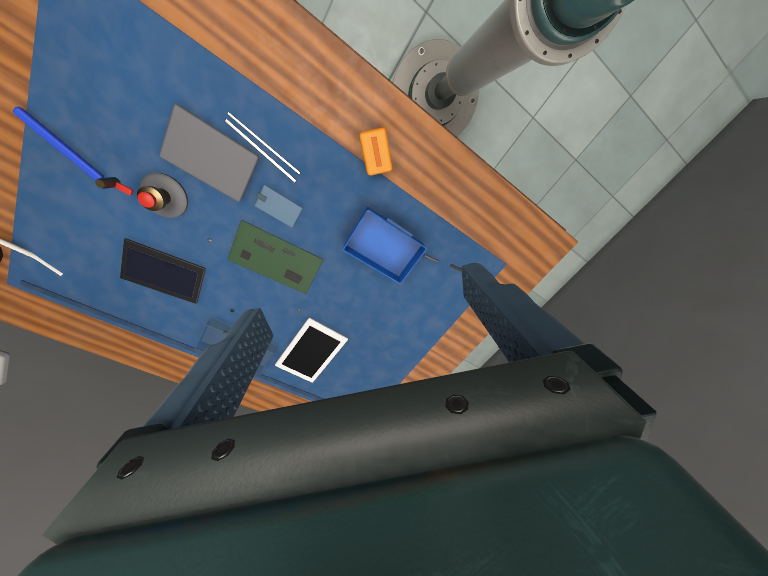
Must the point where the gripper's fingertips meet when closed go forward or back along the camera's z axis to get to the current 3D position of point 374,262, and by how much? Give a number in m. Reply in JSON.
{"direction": "forward", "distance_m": 0.591}

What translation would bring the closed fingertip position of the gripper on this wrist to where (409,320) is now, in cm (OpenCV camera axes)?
(9.0, 9.3, 68.9)

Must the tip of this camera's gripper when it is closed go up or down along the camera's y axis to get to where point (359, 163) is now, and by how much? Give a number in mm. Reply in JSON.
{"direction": "up", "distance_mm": 299}

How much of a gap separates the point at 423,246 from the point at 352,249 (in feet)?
0.61

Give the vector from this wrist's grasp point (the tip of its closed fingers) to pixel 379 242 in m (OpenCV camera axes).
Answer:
(-0.001, -0.128, 0.569)

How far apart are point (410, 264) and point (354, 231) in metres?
0.18

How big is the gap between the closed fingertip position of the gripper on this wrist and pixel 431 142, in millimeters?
600

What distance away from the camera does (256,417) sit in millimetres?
64

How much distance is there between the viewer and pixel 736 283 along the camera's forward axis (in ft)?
3.42

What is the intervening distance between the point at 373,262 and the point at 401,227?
0.13 m

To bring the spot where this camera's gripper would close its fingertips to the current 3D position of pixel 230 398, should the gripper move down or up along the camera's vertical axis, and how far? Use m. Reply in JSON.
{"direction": "down", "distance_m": 0.036}

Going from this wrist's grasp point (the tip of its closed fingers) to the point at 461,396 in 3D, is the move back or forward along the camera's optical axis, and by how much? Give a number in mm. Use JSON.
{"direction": "back", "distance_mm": 94}

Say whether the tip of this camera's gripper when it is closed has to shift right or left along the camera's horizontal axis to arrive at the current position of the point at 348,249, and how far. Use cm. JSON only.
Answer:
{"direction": "left", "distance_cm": 8.1}

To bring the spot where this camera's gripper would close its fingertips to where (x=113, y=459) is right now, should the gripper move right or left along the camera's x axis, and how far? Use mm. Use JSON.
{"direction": "left", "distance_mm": 50}

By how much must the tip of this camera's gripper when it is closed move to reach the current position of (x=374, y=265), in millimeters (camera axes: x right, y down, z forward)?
(-14, -68, 572)

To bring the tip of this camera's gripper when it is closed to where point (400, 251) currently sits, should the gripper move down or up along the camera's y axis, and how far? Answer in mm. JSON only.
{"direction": "up", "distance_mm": 107}

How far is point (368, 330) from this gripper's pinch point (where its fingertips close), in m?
0.71

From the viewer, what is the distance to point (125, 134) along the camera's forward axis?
0.58m

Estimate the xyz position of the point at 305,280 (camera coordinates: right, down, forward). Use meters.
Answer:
(-0.217, -0.021, 0.753)

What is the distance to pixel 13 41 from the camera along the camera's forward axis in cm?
50.8
